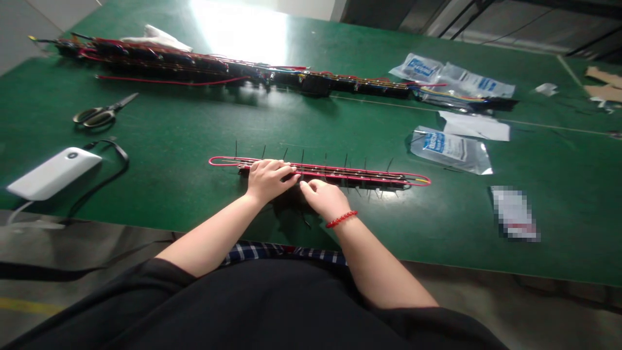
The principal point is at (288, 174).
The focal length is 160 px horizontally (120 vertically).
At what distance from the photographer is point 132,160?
1.323 feet

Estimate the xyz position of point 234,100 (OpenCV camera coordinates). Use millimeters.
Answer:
(-176, -319, 507)

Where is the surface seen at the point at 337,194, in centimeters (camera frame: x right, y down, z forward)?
(9.5, 5.2, 30.2)

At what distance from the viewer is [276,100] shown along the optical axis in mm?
510

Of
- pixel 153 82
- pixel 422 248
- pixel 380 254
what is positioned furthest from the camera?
pixel 153 82

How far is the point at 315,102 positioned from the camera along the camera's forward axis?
0.513m

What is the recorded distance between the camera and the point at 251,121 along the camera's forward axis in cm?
47.2

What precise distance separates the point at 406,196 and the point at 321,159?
0.819 ft

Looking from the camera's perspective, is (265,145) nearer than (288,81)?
Yes

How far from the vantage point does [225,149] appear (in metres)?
0.423

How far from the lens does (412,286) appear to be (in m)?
0.228

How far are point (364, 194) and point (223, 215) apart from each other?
0.327m

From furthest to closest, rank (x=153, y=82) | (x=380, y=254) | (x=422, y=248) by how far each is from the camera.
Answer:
(x=153, y=82)
(x=422, y=248)
(x=380, y=254)

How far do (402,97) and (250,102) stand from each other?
53.4cm

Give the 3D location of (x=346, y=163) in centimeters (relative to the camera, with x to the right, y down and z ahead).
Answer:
(15.6, -4.1, 42.5)

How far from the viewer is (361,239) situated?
243 mm

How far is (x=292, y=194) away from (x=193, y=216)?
238mm

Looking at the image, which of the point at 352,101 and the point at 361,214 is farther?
the point at 352,101

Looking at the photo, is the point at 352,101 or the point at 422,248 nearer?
the point at 422,248

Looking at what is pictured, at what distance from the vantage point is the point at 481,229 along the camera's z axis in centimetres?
37.3

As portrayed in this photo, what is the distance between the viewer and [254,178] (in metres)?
0.334

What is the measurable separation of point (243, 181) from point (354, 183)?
27.9cm

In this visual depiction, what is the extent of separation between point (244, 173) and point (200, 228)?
0.575 ft
